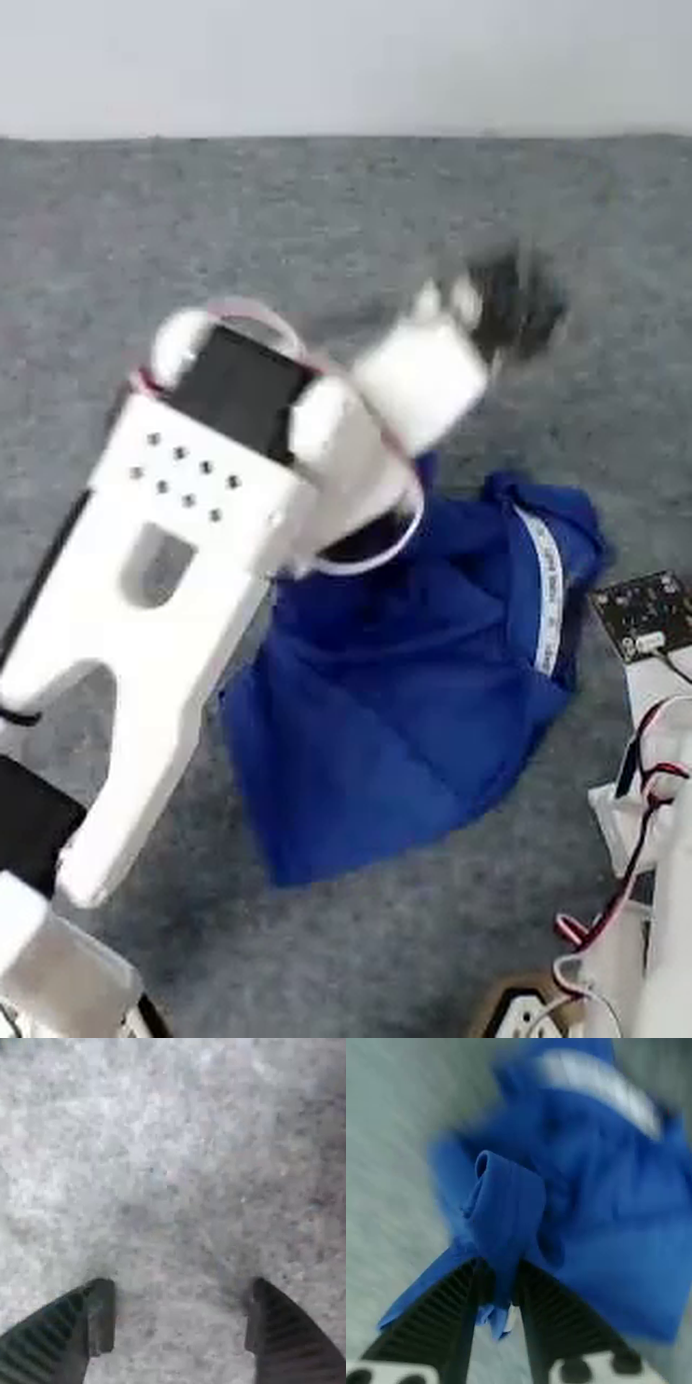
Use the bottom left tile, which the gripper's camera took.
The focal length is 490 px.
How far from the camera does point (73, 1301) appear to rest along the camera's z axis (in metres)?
0.118

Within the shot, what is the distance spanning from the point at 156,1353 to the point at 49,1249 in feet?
0.150

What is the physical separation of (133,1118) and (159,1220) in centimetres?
2.8

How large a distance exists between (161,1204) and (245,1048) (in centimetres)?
4.3

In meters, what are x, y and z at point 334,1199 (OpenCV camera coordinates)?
(0.043, -0.003, 0.136)

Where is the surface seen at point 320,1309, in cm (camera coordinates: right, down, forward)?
(4.3, 2.9, 14.9)

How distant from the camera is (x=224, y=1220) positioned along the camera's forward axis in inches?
5.24

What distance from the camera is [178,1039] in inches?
4.44

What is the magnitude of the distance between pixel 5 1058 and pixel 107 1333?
0.230 ft

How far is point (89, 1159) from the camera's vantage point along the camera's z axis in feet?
0.392

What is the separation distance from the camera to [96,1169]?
121 millimetres

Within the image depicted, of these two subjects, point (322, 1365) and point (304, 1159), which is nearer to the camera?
point (322, 1365)

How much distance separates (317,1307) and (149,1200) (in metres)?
0.061

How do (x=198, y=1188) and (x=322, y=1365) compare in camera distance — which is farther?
(x=198, y=1188)

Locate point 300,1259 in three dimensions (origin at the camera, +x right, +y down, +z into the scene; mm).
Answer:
(35, 14, 142)

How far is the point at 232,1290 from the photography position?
0.142m

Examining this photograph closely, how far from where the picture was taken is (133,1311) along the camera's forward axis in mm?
140

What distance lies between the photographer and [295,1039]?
0.118 meters

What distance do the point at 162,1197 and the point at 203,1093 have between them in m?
0.028

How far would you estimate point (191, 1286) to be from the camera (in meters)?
0.139
